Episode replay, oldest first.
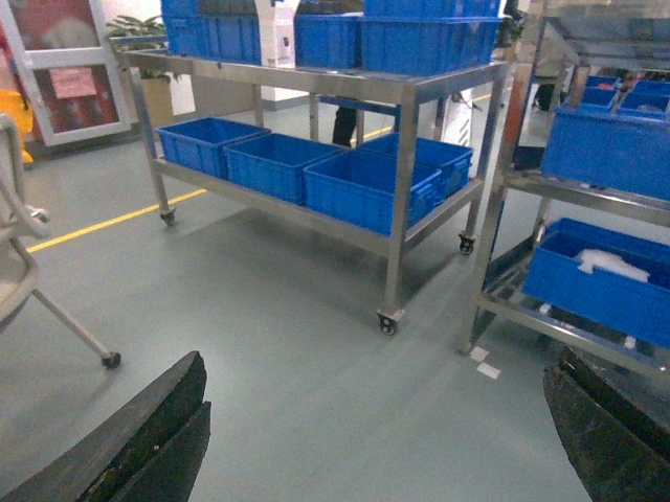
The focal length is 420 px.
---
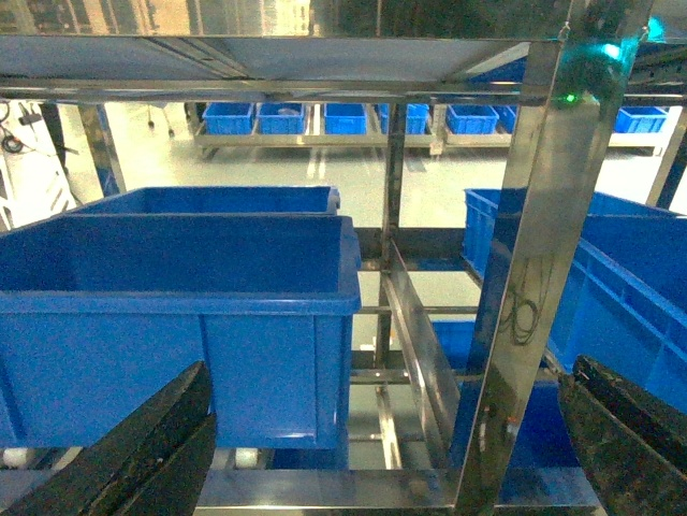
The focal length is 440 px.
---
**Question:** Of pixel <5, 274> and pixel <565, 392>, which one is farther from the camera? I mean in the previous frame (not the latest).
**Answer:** Pixel <5, 274> is more distant.

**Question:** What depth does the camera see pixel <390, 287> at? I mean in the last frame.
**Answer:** 0.93 m, roughly.

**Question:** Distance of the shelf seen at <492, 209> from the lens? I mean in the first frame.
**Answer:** It's 1.23 m away.

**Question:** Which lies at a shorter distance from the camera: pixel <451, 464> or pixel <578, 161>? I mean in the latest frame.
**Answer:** Pixel <578, 161>, by the look of it.

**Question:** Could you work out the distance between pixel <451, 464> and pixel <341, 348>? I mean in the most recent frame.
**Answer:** roughly 0.15 m

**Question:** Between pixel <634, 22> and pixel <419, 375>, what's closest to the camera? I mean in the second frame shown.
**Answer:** Pixel <634, 22>.

